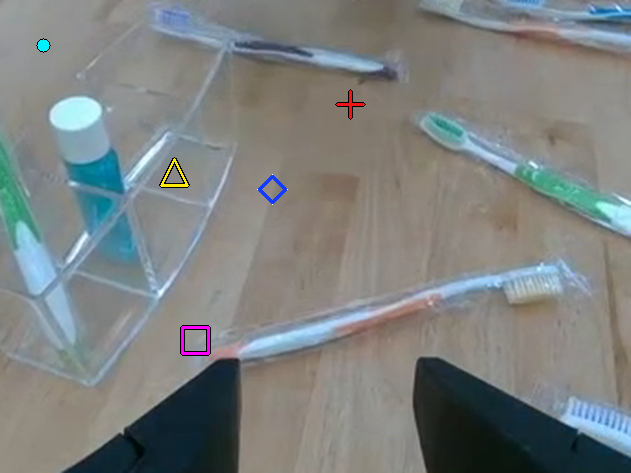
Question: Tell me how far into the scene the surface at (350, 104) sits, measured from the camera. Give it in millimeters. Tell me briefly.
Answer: Somewhere near 414 mm.

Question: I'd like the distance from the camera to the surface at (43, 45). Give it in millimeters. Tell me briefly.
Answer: About 452 mm from the camera.

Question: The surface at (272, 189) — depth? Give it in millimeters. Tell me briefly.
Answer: 363 mm from the camera.

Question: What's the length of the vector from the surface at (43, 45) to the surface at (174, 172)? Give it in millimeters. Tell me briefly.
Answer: 182 mm

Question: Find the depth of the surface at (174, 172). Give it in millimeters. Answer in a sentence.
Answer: Its depth is about 370 mm.

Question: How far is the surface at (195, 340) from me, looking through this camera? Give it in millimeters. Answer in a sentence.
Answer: I'd say 295 mm.

